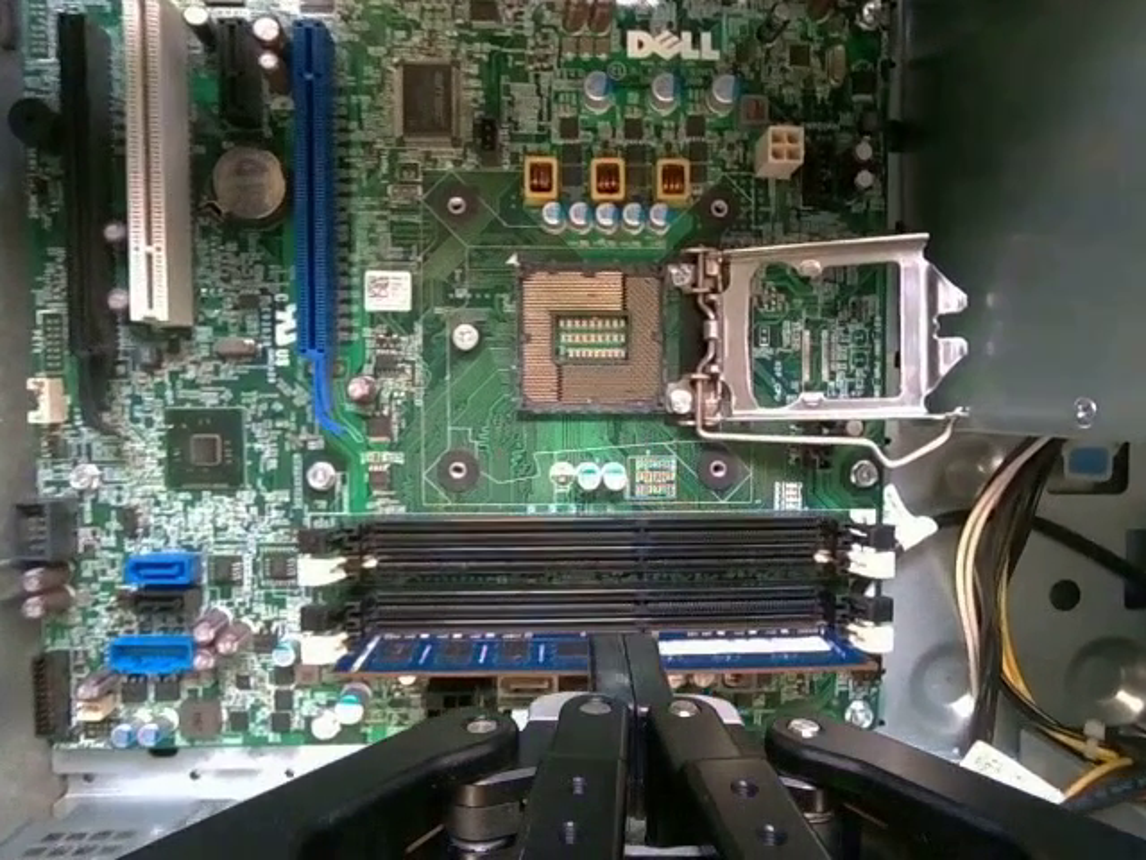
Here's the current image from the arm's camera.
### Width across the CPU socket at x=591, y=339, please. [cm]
4.0 centimeters

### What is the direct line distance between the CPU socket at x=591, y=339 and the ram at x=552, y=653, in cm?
8.7 centimeters

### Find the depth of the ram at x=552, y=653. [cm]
18.7 centimeters

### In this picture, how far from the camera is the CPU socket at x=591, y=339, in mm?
202 millimeters

